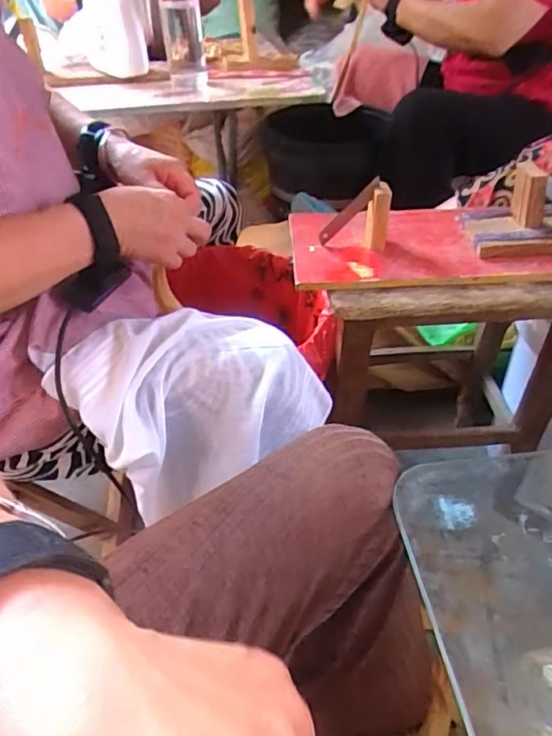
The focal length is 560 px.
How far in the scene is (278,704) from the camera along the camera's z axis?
0.513ft

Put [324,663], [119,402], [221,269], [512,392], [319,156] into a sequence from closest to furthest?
[324,663] < [119,402] < [221,269] < [512,392] < [319,156]

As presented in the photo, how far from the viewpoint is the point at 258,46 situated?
4.144 ft

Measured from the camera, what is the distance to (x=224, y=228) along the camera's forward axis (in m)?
0.909

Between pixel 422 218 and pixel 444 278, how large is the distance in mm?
154

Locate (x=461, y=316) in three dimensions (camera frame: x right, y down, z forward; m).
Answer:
(0.215, -0.059, 0.653)

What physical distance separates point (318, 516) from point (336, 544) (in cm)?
2.2

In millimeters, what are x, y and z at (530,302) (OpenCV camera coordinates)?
(291, -75, 644)

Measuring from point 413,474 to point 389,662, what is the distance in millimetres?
172

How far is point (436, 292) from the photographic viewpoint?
0.649 metres

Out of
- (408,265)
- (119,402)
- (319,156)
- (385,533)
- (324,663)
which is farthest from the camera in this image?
(319,156)

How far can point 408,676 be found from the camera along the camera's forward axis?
1.612 ft

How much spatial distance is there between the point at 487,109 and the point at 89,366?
1.120 m

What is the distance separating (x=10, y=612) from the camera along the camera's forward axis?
0.500 feet

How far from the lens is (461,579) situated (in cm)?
34.7

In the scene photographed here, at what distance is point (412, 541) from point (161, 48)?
3.957ft

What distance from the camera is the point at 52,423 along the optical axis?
1.681 feet

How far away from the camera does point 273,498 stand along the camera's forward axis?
1.257ft

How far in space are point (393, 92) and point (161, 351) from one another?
130.2 cm

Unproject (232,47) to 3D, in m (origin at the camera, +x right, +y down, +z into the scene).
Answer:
(-0.102, -0.756, 1.327)

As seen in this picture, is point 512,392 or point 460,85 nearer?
point 512,392

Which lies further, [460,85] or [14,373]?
[460,85]

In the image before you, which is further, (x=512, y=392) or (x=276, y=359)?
(x=512, y=392)
